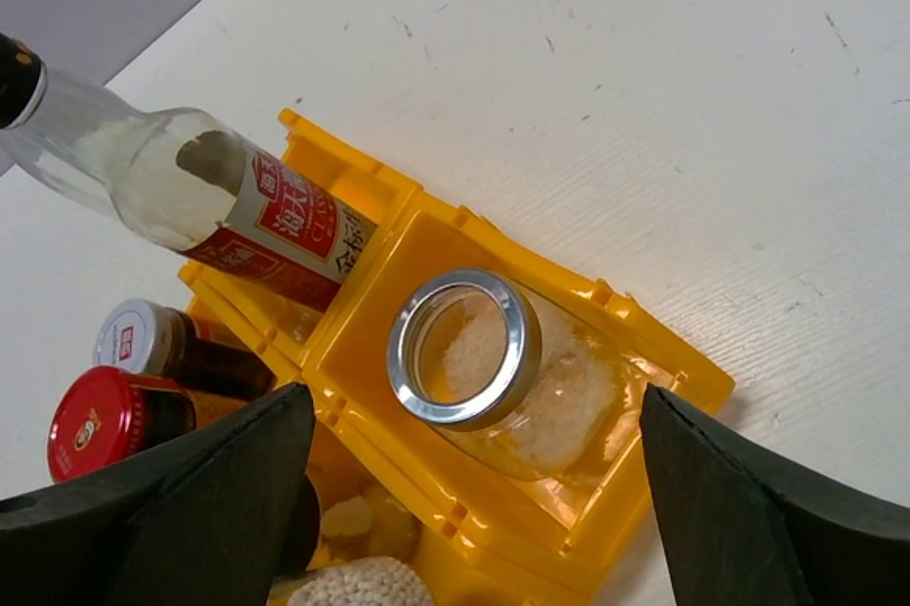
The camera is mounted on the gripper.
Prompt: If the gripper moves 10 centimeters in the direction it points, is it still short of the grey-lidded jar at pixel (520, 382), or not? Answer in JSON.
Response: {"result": false}

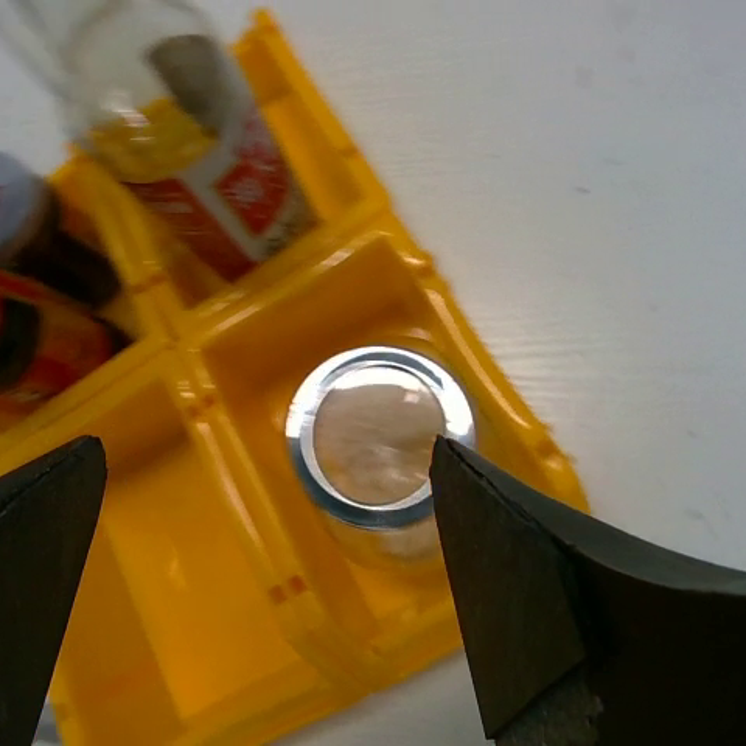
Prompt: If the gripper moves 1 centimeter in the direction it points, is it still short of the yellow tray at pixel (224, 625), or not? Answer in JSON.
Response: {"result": true}

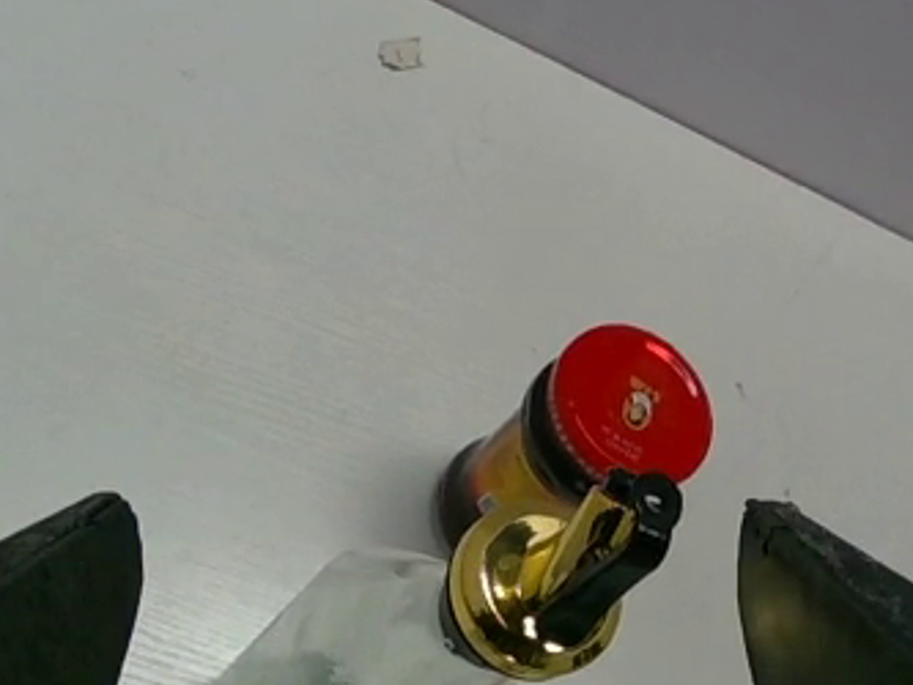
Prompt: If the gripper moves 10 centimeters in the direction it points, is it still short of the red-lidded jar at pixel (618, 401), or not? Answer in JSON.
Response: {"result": true}

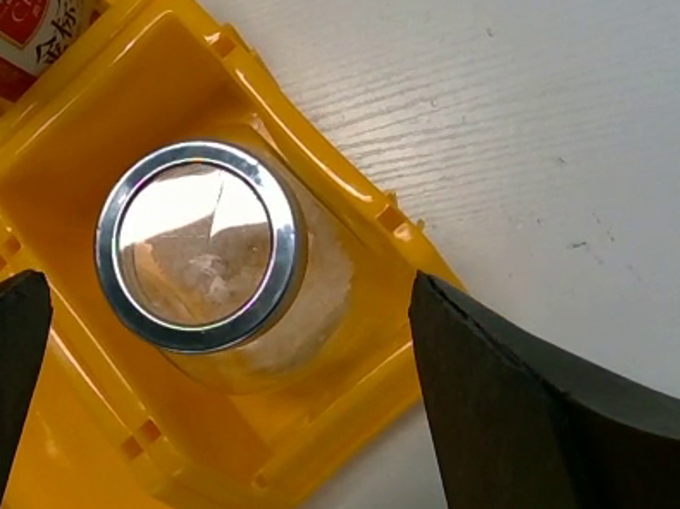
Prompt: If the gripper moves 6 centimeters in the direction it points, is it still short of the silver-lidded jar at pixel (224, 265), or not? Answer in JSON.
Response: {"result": false}

